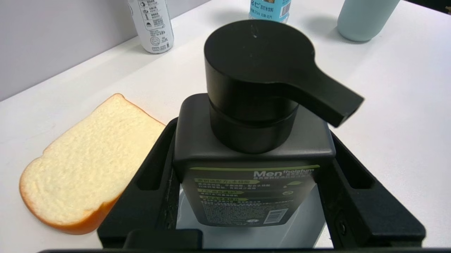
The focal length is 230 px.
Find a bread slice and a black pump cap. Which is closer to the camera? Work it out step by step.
Bread slice: pixel (75, 179), depth ≈ 20.8 cm
Black pump cap: pixel (265, 76), depth ≈ 6.2 cm
Comparison: 6.2 < 20.8
Closer to the camera: black pump cap
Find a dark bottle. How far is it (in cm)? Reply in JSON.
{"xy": [254, 145], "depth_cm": 8.2}
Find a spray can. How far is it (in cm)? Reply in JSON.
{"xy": [149, 10], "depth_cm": 28.6}
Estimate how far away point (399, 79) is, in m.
0.30
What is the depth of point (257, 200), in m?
0.12
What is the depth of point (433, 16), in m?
0.40
